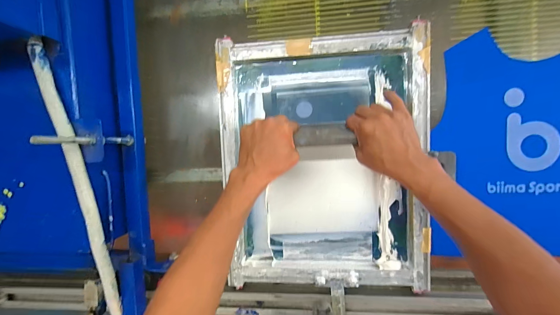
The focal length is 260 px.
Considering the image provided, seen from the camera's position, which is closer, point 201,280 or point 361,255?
point 201,280

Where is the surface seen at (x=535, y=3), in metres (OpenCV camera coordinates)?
(0.448, -0.269, 0.462)

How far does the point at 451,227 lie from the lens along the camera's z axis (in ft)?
1.073

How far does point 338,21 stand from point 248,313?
2.027 feet

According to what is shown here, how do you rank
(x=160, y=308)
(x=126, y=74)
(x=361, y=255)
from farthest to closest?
(x=361, y=255)
(x=126, y=74)
(x=160, y=308)

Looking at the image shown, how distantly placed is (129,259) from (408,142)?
0.538 metres

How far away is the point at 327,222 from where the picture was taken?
547 mm

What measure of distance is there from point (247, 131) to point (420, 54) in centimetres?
34.0

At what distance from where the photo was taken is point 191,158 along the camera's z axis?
574 millimetres

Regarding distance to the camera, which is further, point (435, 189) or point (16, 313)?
point (16, 313)

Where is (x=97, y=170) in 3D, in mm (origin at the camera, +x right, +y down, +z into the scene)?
(-310, 22, 449)

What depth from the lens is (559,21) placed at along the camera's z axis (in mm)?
459

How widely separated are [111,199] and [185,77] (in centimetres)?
28.3

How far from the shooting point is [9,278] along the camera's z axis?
625 mm

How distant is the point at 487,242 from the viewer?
0.295 m

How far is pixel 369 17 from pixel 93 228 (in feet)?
2.007

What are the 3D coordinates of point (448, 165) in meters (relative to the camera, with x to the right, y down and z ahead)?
(0.296, 0.013, 0.464)

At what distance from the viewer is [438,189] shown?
333 millimetres

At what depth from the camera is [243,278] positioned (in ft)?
1.817

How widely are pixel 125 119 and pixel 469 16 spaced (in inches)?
26.19

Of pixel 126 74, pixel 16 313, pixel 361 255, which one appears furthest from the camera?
pixel 16 313

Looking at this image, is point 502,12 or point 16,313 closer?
point 502,12

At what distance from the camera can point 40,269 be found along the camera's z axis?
2.111 feet
